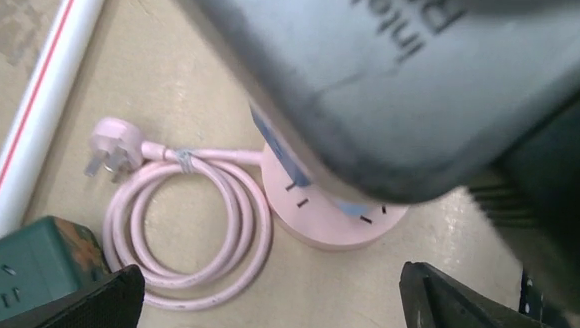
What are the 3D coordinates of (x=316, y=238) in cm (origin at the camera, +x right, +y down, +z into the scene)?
(1.6, 4.6, 26.1)

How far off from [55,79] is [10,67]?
0.058 meters

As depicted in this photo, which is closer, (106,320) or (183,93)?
(106,320)

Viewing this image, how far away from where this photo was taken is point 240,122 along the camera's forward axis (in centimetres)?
31.4

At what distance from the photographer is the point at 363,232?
0.867ft

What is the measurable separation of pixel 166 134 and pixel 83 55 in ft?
0.284

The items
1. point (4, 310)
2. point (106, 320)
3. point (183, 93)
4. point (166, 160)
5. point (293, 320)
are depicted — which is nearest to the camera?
point (106, 320)

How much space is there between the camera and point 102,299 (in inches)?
4.28

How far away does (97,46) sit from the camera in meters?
0.333

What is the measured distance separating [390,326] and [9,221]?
0.836ft

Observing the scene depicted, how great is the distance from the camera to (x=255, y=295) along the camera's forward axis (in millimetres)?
279

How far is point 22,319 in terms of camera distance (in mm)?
90

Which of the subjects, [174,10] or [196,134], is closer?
[196,134]

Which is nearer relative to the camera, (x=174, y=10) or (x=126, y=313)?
(x=126, y=313)

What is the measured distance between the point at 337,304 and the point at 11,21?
0.323m

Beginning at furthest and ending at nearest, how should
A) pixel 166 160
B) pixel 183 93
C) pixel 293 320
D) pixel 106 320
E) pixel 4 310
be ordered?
1. pixel 183 93
2. pixel 166 160
3. pixel 293 320
4. pixel 4 310
5. pixel 106 320

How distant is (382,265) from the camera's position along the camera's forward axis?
0.283 m

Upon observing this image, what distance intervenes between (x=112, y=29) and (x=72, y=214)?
0.470 feet

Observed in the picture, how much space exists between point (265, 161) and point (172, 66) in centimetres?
11.2

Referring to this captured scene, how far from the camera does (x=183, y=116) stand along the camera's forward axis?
31.6 cm

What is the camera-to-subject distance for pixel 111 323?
0.114 meters

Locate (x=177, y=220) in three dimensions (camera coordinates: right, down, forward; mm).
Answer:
(-77, 39, 294)

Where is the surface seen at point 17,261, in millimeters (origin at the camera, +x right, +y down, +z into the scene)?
(-147, 53, 230)
